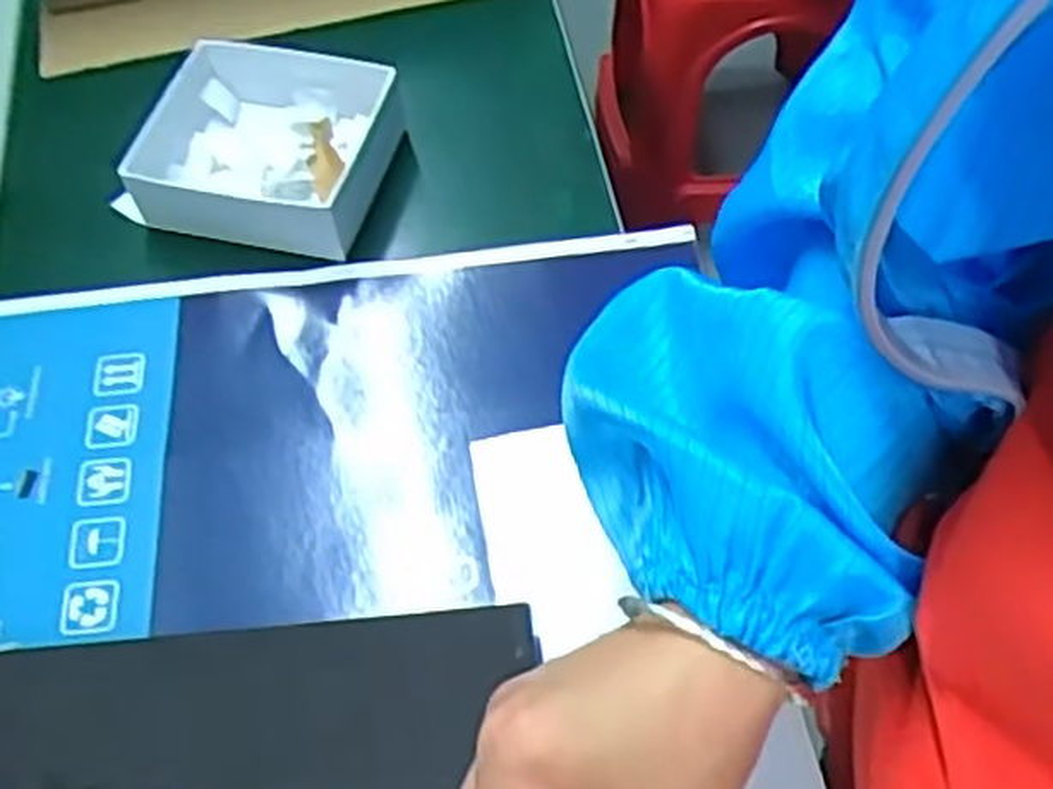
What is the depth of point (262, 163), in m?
0.501
